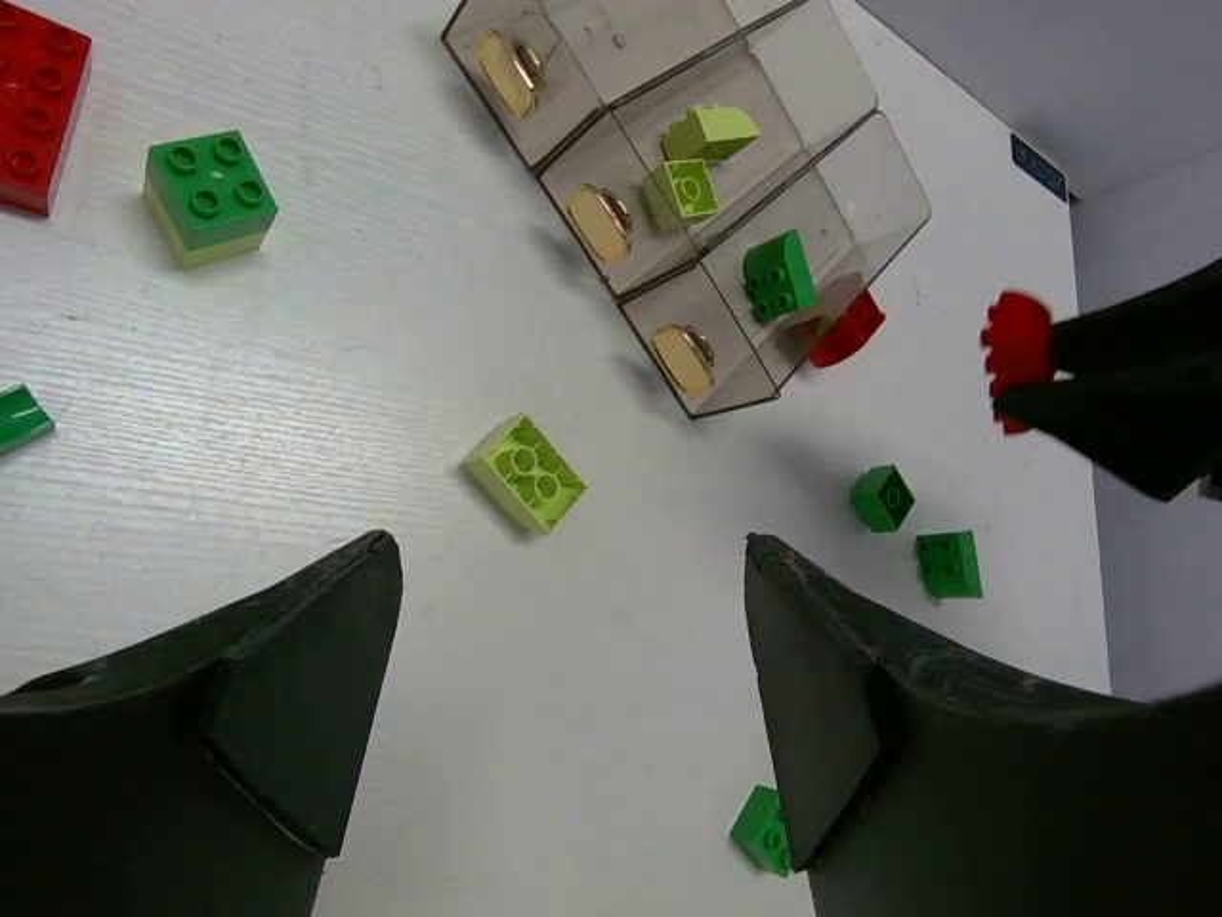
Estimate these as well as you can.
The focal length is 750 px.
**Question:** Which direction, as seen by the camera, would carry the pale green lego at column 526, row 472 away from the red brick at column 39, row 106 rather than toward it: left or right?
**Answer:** Right.

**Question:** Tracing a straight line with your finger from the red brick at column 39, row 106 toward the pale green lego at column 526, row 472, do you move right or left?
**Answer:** Right.

